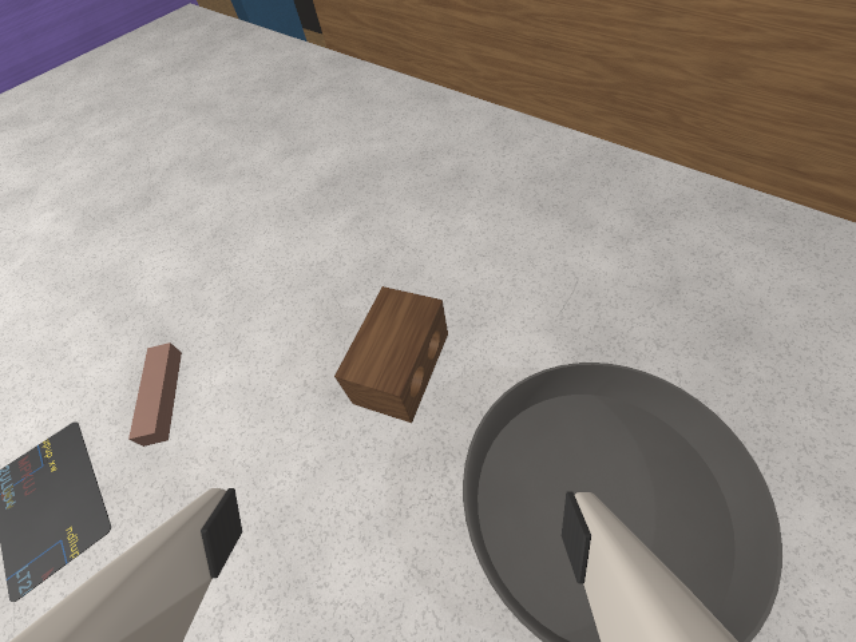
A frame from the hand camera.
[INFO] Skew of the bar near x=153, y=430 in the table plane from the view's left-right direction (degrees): 78°
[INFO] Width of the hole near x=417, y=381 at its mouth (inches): 0.7 inches
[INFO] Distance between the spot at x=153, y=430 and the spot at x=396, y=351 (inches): 6.0 inches
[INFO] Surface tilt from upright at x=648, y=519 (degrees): 90°
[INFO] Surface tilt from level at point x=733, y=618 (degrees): 78°
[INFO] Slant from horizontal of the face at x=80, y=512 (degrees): 0°
